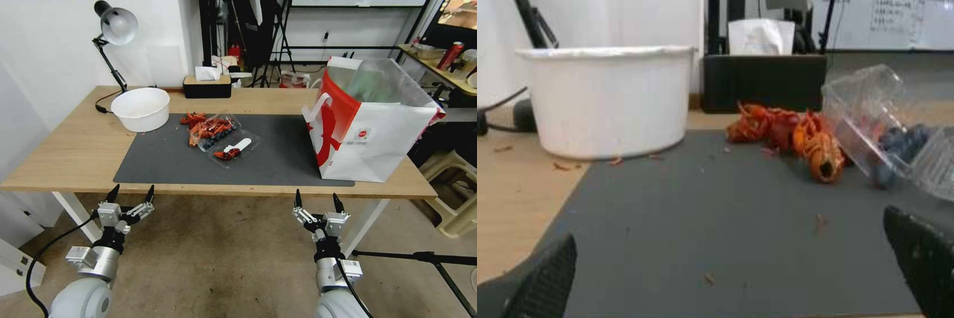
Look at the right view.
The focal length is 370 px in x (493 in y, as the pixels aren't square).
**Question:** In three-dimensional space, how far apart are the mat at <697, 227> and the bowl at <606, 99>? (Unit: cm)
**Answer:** Approximately 17.8 cm

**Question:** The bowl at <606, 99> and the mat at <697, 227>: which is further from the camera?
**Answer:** The bowl

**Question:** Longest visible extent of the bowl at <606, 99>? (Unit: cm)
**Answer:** Approximately 18.1 cm

